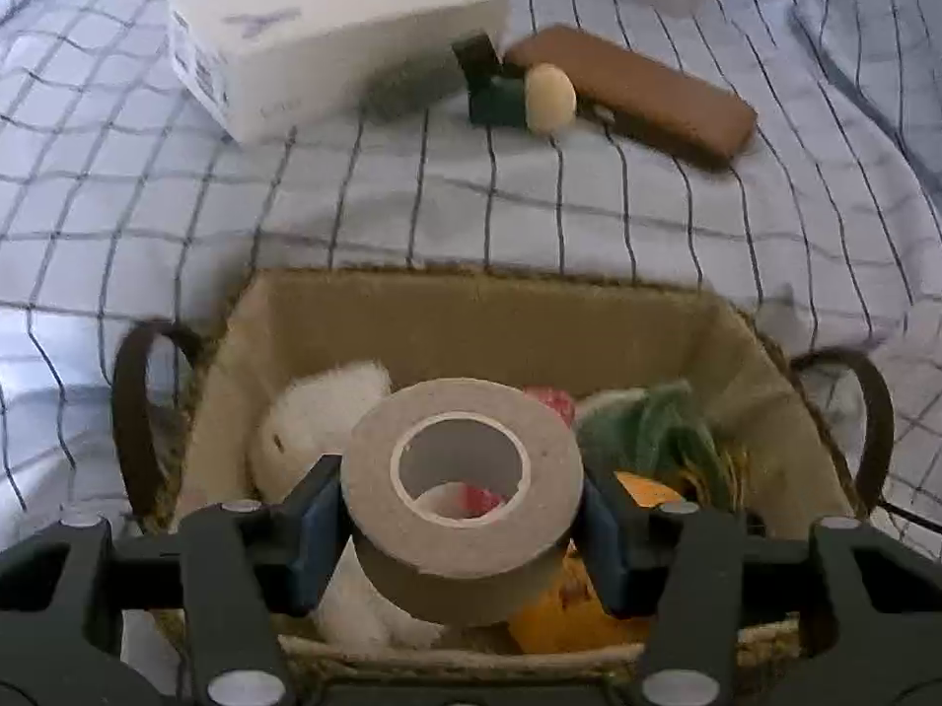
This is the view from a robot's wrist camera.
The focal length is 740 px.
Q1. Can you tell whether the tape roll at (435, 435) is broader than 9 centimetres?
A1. No

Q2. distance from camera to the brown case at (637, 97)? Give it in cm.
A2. 40.3

